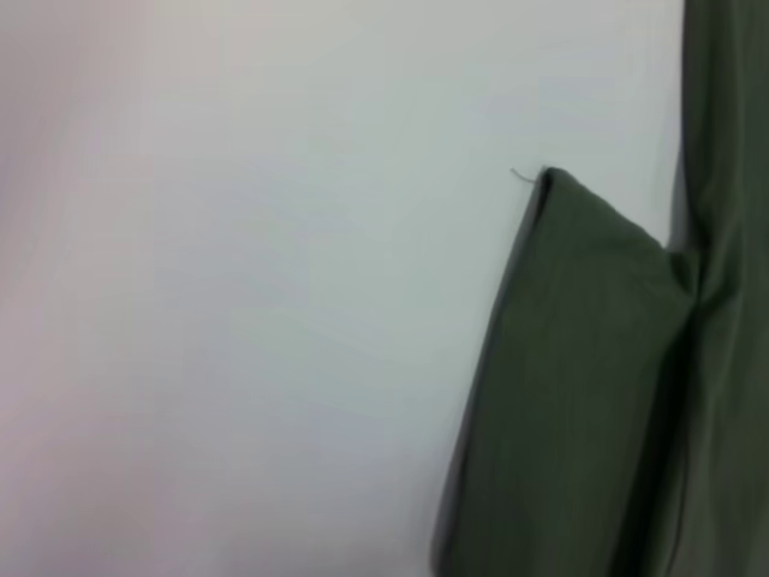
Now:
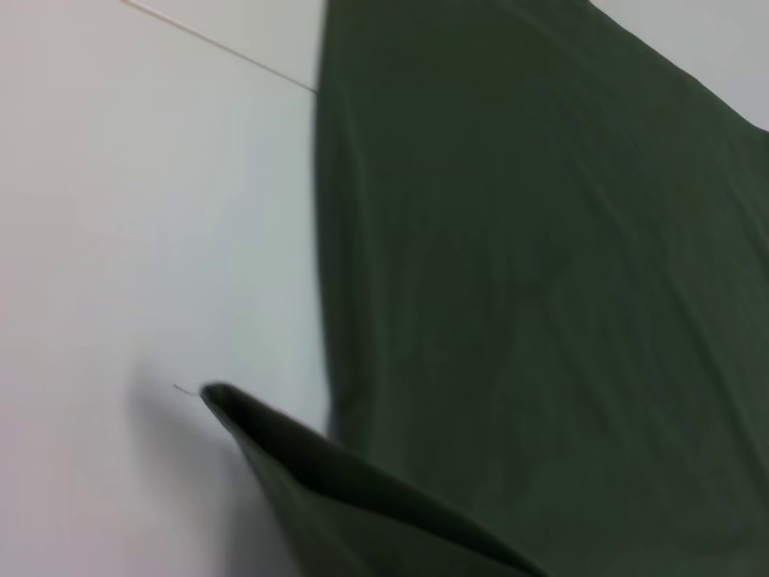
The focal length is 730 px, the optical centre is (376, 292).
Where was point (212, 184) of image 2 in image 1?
out of view
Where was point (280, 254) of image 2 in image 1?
[665, 25]
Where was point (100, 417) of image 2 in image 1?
[522, 80]
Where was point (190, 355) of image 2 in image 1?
[590, 70]
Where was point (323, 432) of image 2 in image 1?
[669, 203]
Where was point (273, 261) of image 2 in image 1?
[659, 28]
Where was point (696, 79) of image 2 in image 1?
out of view
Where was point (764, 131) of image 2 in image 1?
out of view
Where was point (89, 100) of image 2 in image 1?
out of view
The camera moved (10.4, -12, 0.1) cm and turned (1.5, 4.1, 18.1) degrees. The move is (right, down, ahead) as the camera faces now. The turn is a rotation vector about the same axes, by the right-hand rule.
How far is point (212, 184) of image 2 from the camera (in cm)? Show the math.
Match in image 1: out of view, so can't triangulate
Depth by eye ≈ 32.0 cm
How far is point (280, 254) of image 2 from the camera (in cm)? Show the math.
Match in image 1: (665, 25)
Lens distortion: small
With the camera's turn undone = (665, 25) rotated by (-1.5, -4.1, -18.1) degrees = (514, -14)
Shift in y = -14 − 254 = -268 px
Pixels from centre = -14 − 292 = -306 px
Depth = (focal length × move down − pixels from centre × move ahead) ÷ shift = (730 × (-12) − (-306) × 0.1) ÷ (-268) = (-8760 − (-30.6)) ÷ (-268) = -8729.4 ÷ (-268) = 32.6 cm
